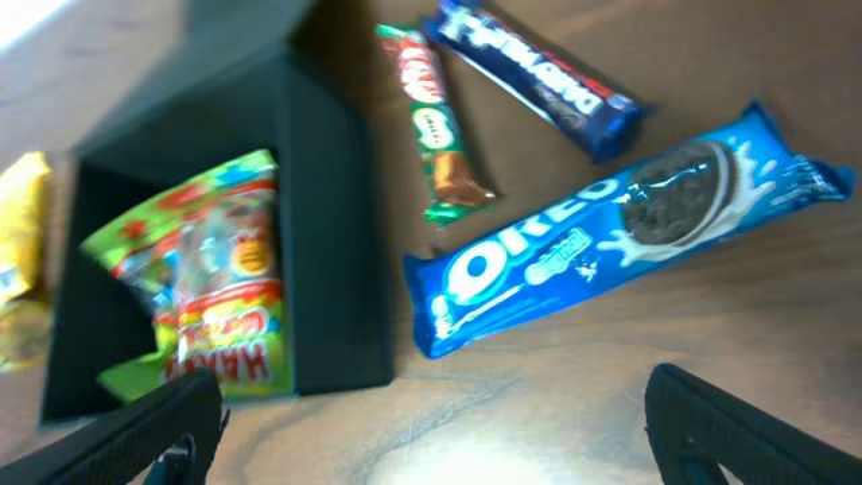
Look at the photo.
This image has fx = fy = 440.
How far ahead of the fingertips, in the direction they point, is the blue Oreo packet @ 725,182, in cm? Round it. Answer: Around 9 cm to go.
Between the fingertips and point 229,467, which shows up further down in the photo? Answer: In the photo, point 229,467 appears further down.
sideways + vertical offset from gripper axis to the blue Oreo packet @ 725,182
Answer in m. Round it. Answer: Go 0.11 m right and 0.02 m up.
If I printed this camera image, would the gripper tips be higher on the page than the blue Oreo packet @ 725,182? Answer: No.
